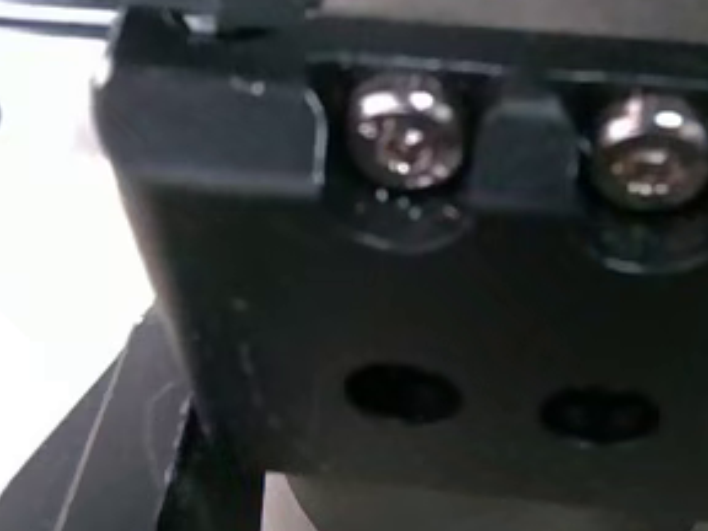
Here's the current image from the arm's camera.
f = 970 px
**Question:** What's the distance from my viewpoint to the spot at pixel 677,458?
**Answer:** 0.056 m from the camera.

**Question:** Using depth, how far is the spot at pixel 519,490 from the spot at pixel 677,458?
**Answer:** roughly 0.010 m

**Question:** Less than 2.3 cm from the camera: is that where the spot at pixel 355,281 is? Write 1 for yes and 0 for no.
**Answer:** 0

